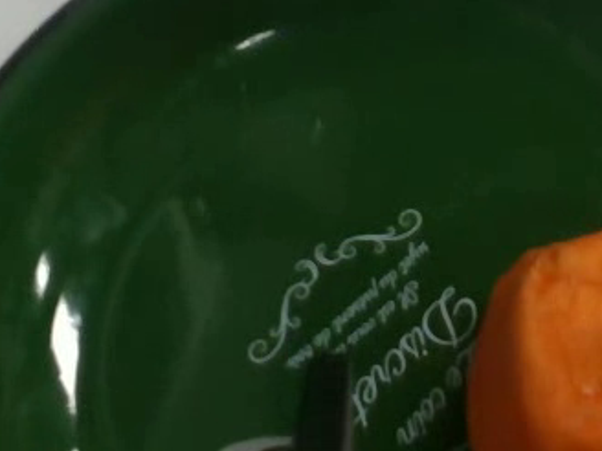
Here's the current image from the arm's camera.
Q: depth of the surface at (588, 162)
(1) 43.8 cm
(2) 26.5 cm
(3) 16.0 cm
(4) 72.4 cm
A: 2
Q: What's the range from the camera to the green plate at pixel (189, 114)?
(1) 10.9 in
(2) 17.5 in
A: 1
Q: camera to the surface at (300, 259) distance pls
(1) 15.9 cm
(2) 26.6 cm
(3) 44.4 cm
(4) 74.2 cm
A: 2
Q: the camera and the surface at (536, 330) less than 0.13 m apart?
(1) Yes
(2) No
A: 2
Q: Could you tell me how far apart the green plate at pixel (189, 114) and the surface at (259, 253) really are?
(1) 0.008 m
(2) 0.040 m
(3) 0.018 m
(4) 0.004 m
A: 2
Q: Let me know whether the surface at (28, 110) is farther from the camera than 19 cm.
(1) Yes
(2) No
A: 1
